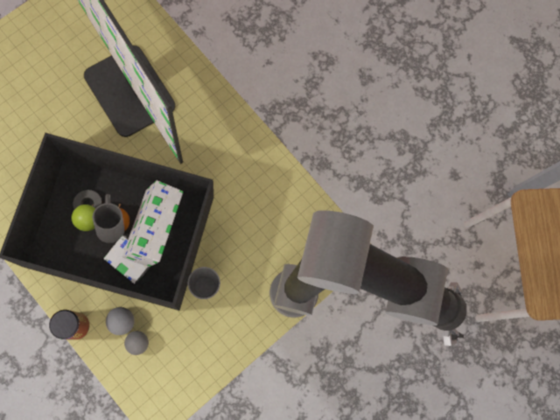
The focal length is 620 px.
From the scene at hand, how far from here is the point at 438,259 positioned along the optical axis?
2.53 m

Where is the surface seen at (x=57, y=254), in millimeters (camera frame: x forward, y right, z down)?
(1525, -549, 109)

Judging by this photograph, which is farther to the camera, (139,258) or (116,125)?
(116,125)

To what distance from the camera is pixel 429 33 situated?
9.001 ft

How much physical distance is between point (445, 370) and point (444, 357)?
5.0 centimetres

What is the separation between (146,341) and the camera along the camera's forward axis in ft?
4.80

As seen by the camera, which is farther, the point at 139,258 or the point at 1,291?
the point at 1,291

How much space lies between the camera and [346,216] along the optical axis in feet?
2.89

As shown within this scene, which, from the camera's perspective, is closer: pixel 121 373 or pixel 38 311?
pixel 121 373

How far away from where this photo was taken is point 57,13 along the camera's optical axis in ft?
5.46

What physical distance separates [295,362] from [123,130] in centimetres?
120.5

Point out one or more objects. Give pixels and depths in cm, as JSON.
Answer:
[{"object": "mug", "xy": [108, 220], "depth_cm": 147.6}, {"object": "box", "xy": [124, 263], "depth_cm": 145.0}, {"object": "monitor", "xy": [118, 88], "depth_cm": 162.5}]

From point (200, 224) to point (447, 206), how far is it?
1.44 metres

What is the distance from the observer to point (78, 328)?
1.38 m

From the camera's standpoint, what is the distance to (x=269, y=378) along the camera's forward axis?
236.5 cm

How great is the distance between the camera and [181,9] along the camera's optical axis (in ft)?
8.74

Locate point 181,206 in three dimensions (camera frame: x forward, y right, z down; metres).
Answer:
(1.579, -0.250, -0.008)

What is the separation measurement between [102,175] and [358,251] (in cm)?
90.9
